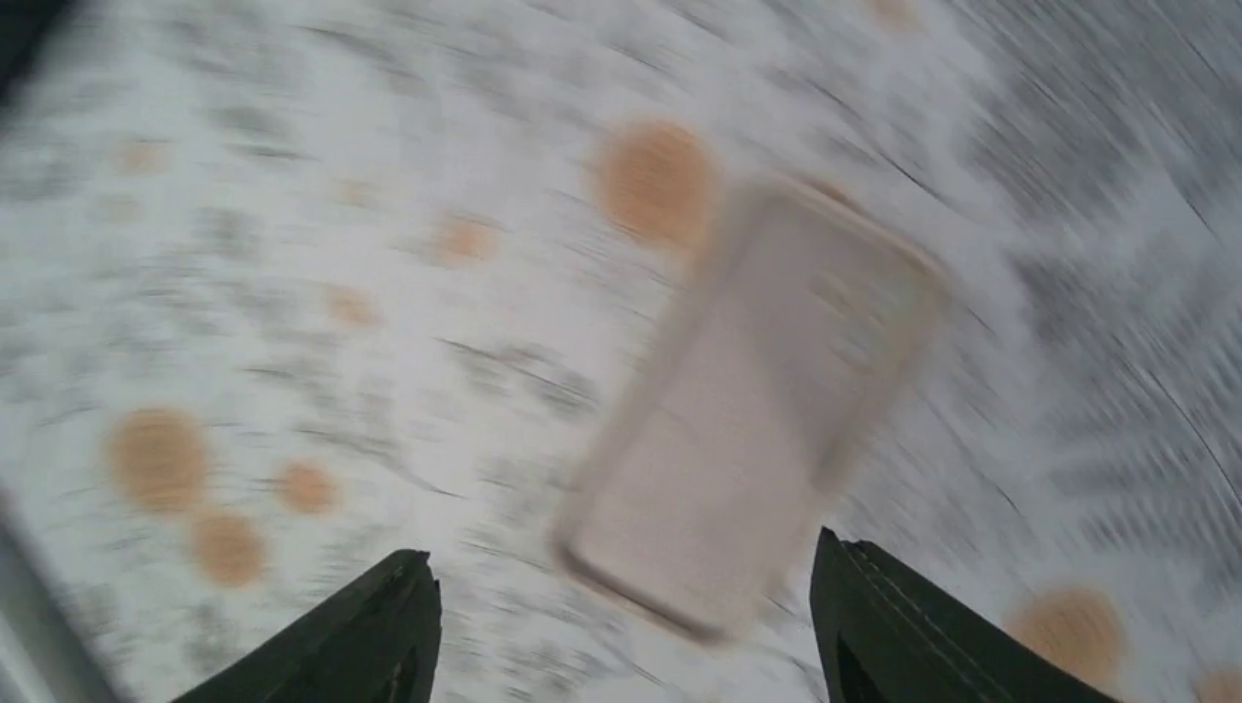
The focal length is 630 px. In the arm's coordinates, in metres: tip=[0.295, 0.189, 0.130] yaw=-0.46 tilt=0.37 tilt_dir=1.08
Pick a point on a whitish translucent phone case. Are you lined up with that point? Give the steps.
Whitish translucent phone case: at (800, 322)
Spot straight below the gripper: (636, 428)
Error right in the image ≈ 0.055 m
Error up in the image ≈ 0.036 m
Image right, in the arm's axes = (cos(yaw), sin(yaw)) = (cos(-0.46), sin(-0.46)) = (0.896, -0.444)
Image up, in the arm's axes = (-sin(yaw), cos(yaw)) = (0.444, 0.896)
Move = error right × image right + error up × image up = 0.055 × (0.896, -0.444) + 0.036 × (0.444, 0.896) = (0.065, 0.008) m
Target = tip + move = (0.295, 0.189) + (0.065, 0.008) = (0.360, 0.197) m
Distance to move = √(0.065² + 0.008²) = 0.065 m
Lined up (within 0.02 m)? 0.065 ≥ 0.02, so no
